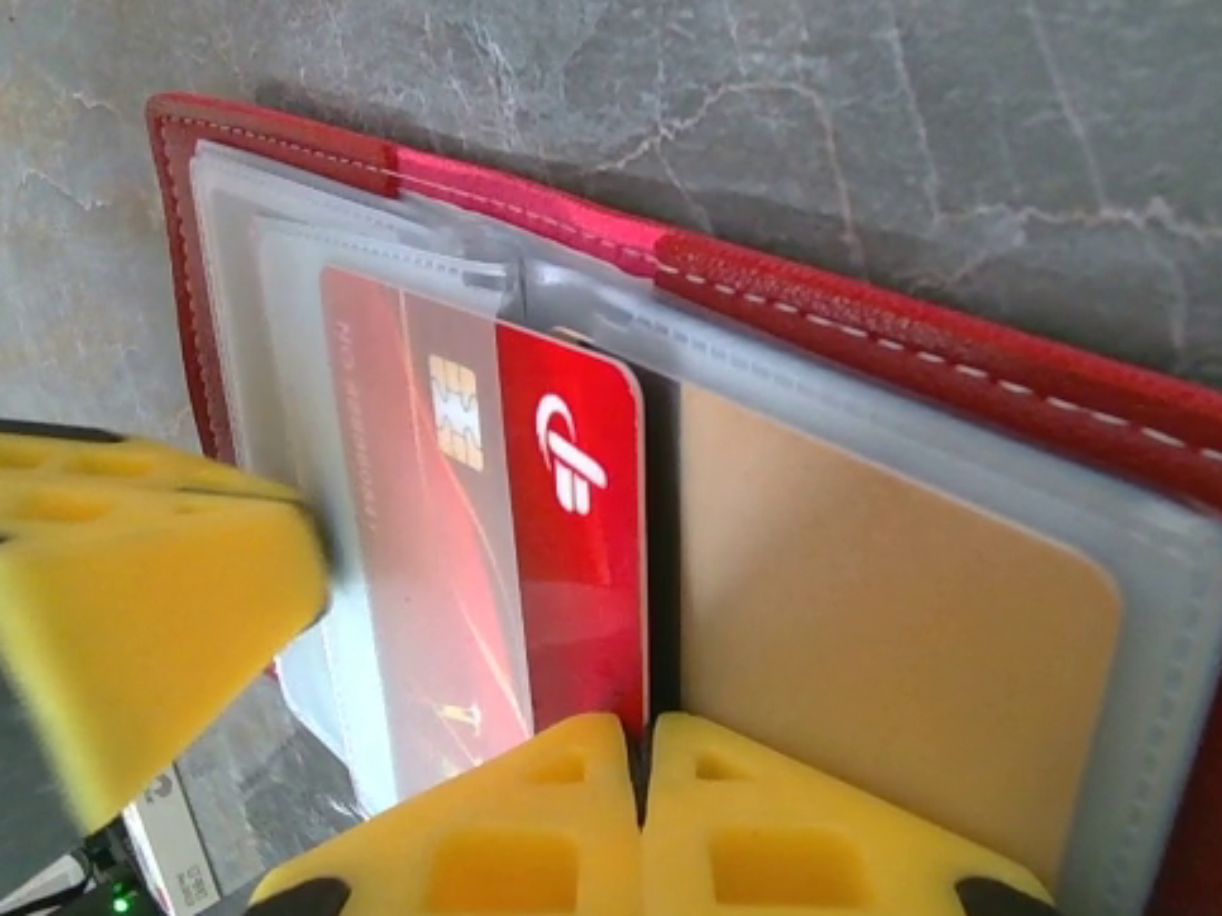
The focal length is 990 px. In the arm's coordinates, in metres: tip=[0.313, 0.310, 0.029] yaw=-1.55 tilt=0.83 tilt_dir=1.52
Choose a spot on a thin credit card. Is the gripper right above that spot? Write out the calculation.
Thin credit card: pixel (494, 433)
Going straight down, the gripper lands at: (730, 713)
Error right in the picture ~ -0.022 m
Error up in the picture ~ 0.027 m
Picture right, in the arm's axes = (cos(yaw), sin(yaw)) = (cos(-1.55), sin(-1.55)) = (0.021, -1.000)
Picture up, in the arm's axes = (-sin(yaw), cos(yaw)) = (1.000, 0.021)
Move = error right * picture right + error up * picture up = -0.022 * (0.021, -1.000) + 0.027 * (1.000, 0.021) = (0.027, 0.023) m
New position = tip + move = (0.313, 0.310) + (0.027, 0.023) = (0.340, 0.333) m
Distance to move = sqrt(0.027**2 + 0.023**2) = 0.035 m
Lined up (within 0.02 m)? 0.035 >= 0.02, so no
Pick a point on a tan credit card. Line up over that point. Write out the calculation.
Tan credit card: pixel (881, 631)
Going straight down, the gripper lands at: (730, 713)
Error right in the picture ~ 0.021 m
Error up in the picture ~ 0.026 m
Picture right, in the arm's axes = (cos(yaw), sin(yaw)) = (cos(-1.55), sin(-1.55)) = (0.021, -1.000)
Picture up, in the arm's axes = (-sin(yaw), cos(yaw)) = (1.000, 0.021)
Move = error right * picture right + error up * picture up = 0.021 * (0.021, -1.000) + 0.026 * (1.000, 0.021) = (0.026, -0.020) m
New position = tip + move = (0.313, 0.310) + (0.026, -0.020) = (0.339, 0.290) m
Distance to move = sqrt(0.026**2 + (-0.020)**2) = 0.033 m
Already lined up (within 0.02 m)? 0.033 >= 0.02, so no
